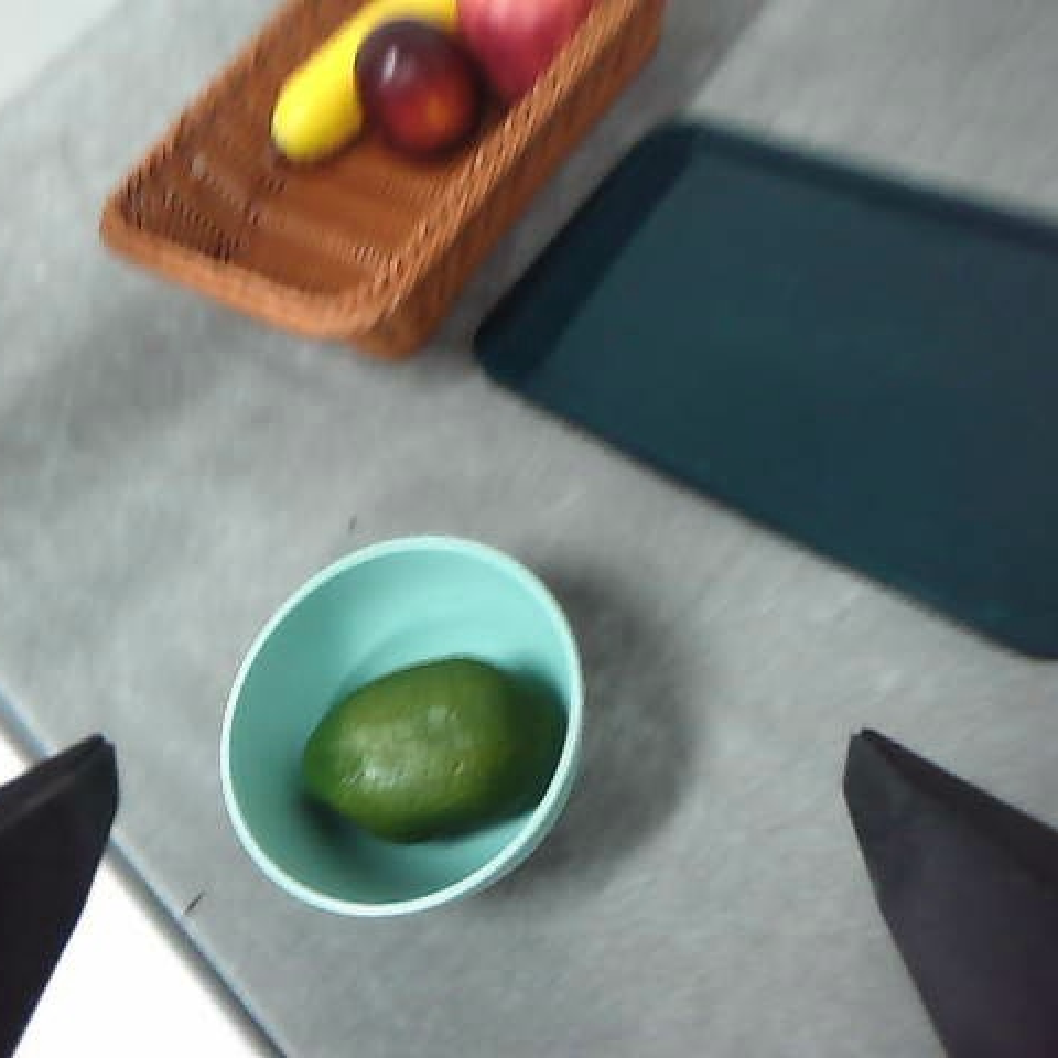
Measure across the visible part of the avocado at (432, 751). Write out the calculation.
Real size ≈ 5.5 cm
Endpoints: (407, 667), (458, 835)
Apparent size = sqrt((458 - 407)^2 + (835 - 667)^2) = 176 px
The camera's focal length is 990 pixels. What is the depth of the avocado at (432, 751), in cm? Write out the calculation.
Distance = focal length * real size / apparent size = 990 * 5.5 / 176 = 30.9 cm
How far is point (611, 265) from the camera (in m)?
0.44
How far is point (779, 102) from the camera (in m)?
0.45
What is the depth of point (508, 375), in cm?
42.4
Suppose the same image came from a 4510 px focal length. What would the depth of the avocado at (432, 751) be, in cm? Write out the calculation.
Distance = focal length * real size / apparent size = 4510 * 5.5 / 176 = 140.9 cm
